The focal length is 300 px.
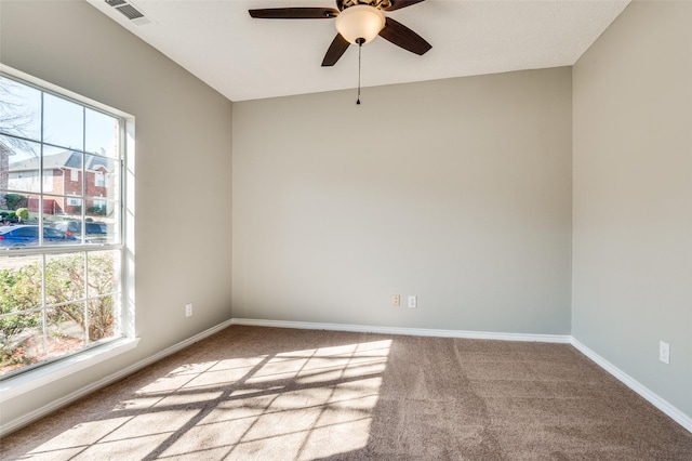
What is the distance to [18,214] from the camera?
1.79 metres

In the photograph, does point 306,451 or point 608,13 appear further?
point 608,13

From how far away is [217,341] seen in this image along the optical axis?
3104 millimetres

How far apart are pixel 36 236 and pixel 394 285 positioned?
2882mm

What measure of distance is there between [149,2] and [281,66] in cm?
109

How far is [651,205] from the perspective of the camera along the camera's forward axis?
6.57 ft

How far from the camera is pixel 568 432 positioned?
1704 millimetres

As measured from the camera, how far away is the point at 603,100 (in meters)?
2.48

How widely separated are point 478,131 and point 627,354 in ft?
7.35

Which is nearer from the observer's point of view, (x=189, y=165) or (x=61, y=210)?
(x=61, y=210)

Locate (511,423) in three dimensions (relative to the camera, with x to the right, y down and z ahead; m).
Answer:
(0.98, 1.14, 1.78)

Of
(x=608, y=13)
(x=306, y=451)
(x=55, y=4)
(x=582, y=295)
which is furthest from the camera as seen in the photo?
(x=582, y=295)

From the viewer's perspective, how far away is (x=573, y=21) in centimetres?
230

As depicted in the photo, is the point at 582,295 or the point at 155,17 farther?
the point at 582,295

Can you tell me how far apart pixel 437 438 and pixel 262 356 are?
1650 mm

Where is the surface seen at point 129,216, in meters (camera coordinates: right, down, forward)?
(-1.74, -0.11, 2.43)

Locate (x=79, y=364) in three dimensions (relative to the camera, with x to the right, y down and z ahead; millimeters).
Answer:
(-1770, 887, 2008)

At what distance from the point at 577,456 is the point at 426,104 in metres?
3.03

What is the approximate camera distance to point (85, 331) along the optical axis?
7.13 feet

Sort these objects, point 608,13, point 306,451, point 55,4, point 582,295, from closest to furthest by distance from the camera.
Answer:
point 306,451 → point 55,4 → point 608,13 → point 582,295

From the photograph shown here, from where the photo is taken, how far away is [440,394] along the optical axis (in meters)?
2.10

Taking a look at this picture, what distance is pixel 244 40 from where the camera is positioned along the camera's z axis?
251cm

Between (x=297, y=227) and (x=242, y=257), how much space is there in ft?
2.61
